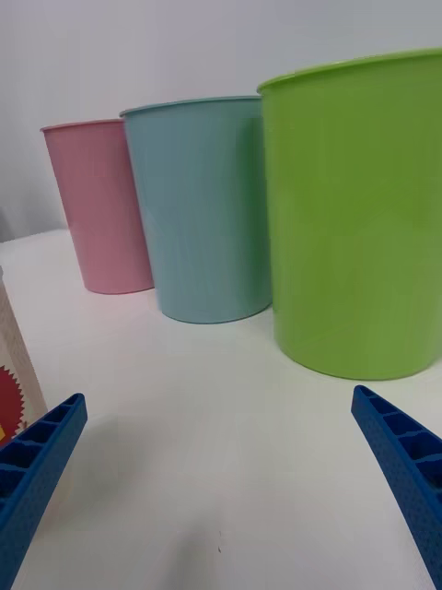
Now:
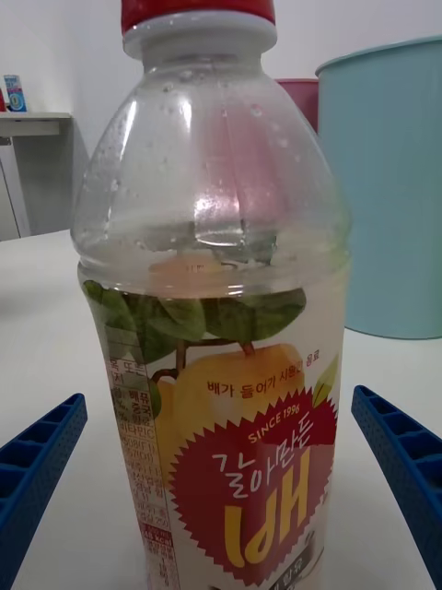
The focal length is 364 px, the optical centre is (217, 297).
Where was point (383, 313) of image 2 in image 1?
[195, 305]
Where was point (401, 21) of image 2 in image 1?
[223, 61]
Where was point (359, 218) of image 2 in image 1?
[163, 232]
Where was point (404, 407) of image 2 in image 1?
[187, 373]
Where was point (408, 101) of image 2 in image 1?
[173, 144]
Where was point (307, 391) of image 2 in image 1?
out of view
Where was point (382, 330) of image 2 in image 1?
[197, 318]
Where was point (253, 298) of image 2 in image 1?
out of view
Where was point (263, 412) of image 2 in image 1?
out of view
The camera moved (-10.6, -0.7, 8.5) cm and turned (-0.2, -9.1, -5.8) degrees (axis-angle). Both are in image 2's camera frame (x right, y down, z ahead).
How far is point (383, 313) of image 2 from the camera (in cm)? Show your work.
Match in image 1: (195, 305)
Lens distortion: small
With the camera's turn undone = (195, 305) rotated by (0.2, 9.1, 5.8) degrees = (252, 304)
Shift in x = 252 - 383 = -131 px
Pixels from centre = 252 - 217 = 35 px
Depth = (focal length * move right - pixels from centre * move ahead) / shift = (364 * (-10.6) - 35 * 8.5) / (-131) = (-3858.4 - 297.5) / (-131) = -4155.9 / (-131) = 31.7 cm
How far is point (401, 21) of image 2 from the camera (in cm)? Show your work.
Match in image 1: (223, 61)
Lens distortion: too large to triangulate
Depth ~ 47.5 cm
